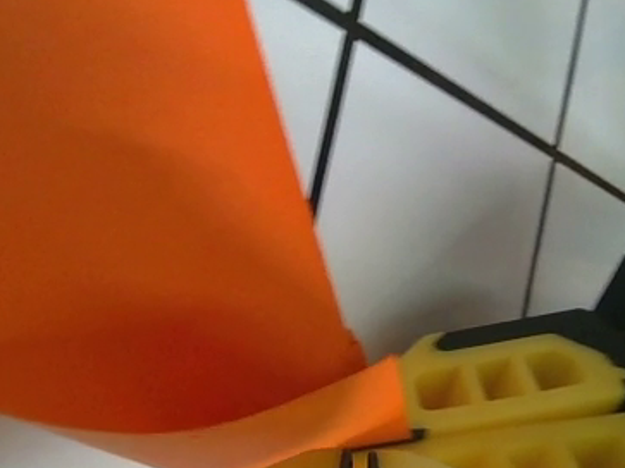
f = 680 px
closer to camera (the paper at pixel (62,160) vs the spot at pixel (300,19)): paper at pixel (62,160)
more remote of the spot at pixel (71,398) and the spot at pixel (584,9): spot at pixel (584,9)
the spot at pixel (143,269) depth value (mm): 113
distance from camera to the spot at pixel (200,23) (mm): 112
range to the spot at pixel (606,112) (mm): 235
the spot at pixel (598,243) distance to camera (mm): 242
the spot at pixel (584,9)–the paper at pixel (62,160) distance (mm): 178
